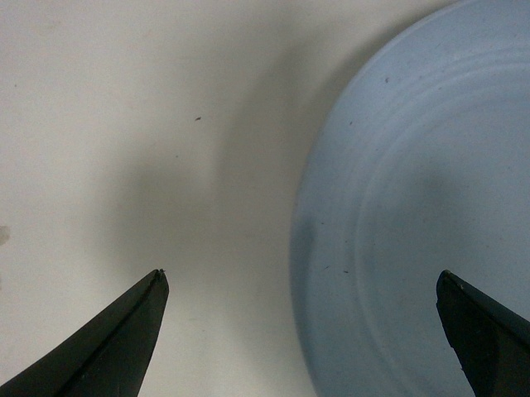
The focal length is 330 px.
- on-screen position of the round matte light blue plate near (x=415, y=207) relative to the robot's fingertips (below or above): Above.
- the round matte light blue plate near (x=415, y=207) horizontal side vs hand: Right.
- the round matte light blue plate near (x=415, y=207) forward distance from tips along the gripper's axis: 4 centimeters.
